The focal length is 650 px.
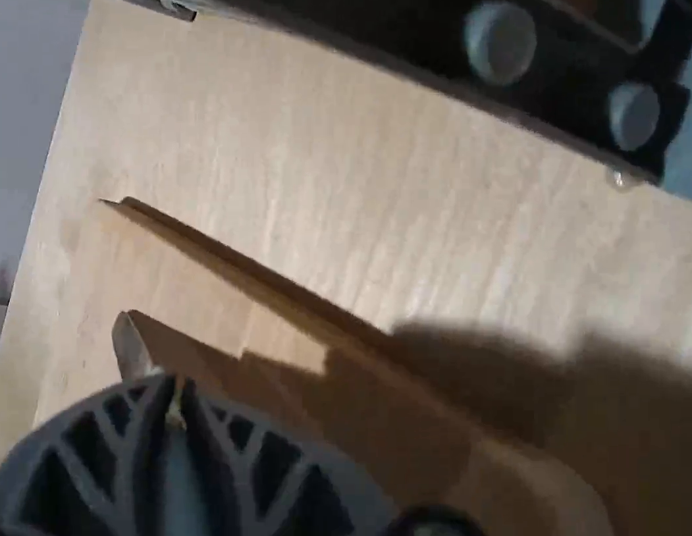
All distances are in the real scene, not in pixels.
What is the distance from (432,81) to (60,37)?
5.108 feet

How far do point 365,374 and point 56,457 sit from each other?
0.073 meters

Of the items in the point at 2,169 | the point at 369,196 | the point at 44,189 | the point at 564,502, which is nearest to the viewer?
the point at 564,502

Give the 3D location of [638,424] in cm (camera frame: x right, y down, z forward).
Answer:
(4.8, 2.5, 11.1)

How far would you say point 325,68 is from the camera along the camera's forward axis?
18.7cm

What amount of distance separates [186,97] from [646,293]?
196 mm

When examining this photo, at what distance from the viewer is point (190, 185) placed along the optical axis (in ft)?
0.793

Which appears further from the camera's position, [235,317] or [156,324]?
[156,324]

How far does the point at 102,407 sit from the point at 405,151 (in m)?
0.095

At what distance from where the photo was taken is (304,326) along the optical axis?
0.520 feet

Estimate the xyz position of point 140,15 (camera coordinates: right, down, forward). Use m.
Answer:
(-0.103, -0.132, 0.313)

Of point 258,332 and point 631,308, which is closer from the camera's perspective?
point 631,308

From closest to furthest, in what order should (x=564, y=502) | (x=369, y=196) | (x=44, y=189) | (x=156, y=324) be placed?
1. (x=564, y=502)
2. (x=369, y=196)
3. (x=156, y=324)
4. (x=44, y=189)

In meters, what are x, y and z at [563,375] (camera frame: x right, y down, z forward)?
(0.039, 0.019, 0.122)

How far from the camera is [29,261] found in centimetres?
41.0

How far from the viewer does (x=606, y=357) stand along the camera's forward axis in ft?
0.383

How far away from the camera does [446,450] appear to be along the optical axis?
124mm

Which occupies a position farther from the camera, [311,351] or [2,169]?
[2,169]

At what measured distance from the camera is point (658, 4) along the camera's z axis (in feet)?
0.321

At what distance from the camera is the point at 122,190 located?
29.6 centimetres

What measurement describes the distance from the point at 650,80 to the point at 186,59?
201 millimetres

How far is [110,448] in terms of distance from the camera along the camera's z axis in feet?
0.291

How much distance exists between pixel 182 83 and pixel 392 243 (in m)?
0.149
